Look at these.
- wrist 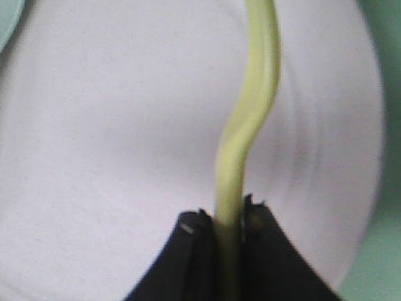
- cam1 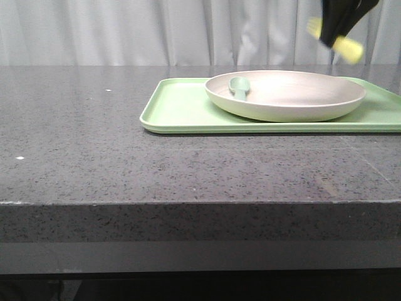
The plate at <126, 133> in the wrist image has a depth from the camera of 222 mm.
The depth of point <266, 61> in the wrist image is 123 mm.
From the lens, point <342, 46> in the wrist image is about 188 mm away.
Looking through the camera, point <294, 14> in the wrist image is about 199 mm away.
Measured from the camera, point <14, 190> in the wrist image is 231 mm away.
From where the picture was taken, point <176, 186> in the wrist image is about 223 mm away.
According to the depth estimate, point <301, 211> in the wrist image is 217 mm from the camera.
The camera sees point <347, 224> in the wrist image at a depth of 197 mm.
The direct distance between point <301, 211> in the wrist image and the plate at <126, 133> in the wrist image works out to 82 mm.
